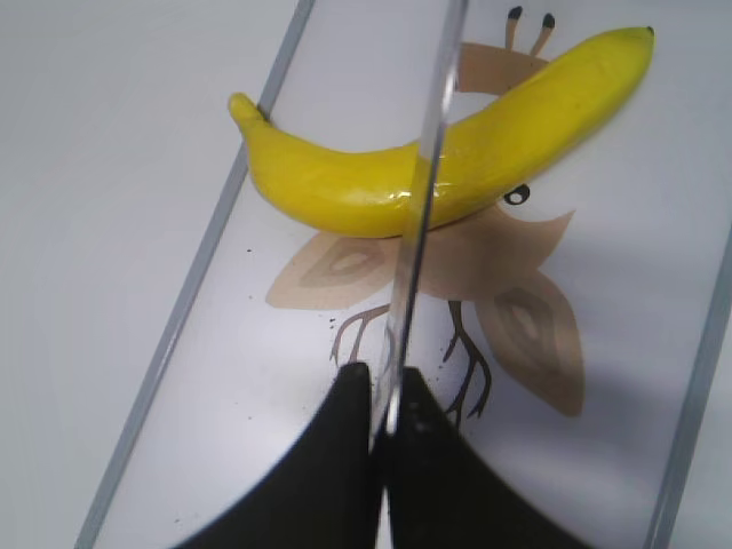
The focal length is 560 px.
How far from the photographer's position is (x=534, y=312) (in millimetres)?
234

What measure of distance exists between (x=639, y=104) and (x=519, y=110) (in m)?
0.068

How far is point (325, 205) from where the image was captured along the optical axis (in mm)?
221

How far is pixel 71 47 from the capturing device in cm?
28.8

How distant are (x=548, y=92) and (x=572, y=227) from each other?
0.058 m

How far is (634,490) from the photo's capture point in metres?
0.219

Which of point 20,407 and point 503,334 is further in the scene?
point 20,407

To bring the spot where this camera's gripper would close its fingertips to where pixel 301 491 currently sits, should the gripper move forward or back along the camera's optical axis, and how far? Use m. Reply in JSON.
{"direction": "back", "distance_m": 0.047}

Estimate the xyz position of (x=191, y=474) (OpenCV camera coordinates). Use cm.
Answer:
(-7.5, 9.1, 23.8)

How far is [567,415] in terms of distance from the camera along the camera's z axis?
0.226 m

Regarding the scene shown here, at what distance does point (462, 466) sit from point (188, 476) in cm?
19.2

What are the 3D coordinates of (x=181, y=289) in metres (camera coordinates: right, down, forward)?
(-0.085, 0.015, 0.253)

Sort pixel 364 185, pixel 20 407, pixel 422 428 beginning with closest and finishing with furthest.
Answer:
1. pixel 422 428
2. pixel 364 185
3. pixel 20 407

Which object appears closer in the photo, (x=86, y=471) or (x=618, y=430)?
(x=618, y=430)

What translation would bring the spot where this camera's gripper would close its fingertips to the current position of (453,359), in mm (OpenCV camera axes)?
(33, 10, 114)

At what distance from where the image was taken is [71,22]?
0.952ft

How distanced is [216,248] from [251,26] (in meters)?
0.112

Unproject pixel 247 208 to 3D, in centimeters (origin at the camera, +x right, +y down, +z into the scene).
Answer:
(-5.6, -2.2, 25.6)

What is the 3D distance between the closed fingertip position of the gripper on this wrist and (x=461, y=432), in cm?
12.1

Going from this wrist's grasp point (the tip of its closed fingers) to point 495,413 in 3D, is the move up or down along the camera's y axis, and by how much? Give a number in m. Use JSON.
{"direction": "down", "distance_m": 0.031}

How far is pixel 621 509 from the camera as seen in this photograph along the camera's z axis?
218 mm

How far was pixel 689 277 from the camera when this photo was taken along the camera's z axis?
0.232 meters

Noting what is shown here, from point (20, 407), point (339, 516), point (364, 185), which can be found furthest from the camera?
point (20, 407)

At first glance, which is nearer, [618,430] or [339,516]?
[339,516]

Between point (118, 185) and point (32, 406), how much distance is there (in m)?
0.108

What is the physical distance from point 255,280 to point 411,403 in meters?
0.163

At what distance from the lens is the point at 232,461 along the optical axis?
0.237 metres
